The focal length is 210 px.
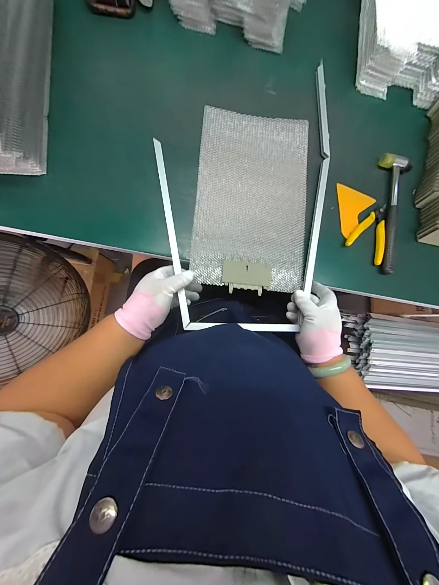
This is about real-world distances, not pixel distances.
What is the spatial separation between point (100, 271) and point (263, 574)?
101.1 centimetres

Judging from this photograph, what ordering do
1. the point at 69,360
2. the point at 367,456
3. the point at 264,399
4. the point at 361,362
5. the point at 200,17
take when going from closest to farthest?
1. the point at 367,456
2. the point at 264,399
3. the point at 69,360
4. the point at 200,17
5. the point at 361,362

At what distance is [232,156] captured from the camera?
0.402 metres

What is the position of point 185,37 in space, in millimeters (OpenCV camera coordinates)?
(-69, -519, 437)

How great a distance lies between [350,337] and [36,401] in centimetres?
66.6

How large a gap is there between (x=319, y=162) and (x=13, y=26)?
0.513m

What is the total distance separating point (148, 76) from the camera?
443 millimetres

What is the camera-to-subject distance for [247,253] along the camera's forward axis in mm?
385

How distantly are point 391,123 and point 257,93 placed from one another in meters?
0.289

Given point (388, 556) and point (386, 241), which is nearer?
point (388, 556)

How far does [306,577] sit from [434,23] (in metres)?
0.806

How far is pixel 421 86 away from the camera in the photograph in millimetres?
441

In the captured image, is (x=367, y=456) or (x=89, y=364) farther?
(x=89, y=364)

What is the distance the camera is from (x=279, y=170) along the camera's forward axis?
16.00 inches

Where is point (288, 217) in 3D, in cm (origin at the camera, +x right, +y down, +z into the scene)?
(12.7, -14.0, 39.8)

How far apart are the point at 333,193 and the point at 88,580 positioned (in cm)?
53.8

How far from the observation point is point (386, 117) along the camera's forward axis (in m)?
0.449

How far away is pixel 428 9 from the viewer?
40.3 centimetres

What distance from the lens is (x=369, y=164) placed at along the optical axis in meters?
0.439

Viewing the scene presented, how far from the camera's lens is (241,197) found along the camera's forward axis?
1.300 feet

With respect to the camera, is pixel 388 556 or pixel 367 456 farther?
pixel 367 456

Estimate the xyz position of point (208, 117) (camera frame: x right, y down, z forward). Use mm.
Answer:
(-20, -324, 397)

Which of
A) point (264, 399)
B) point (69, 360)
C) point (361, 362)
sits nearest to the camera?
point (264, 399)
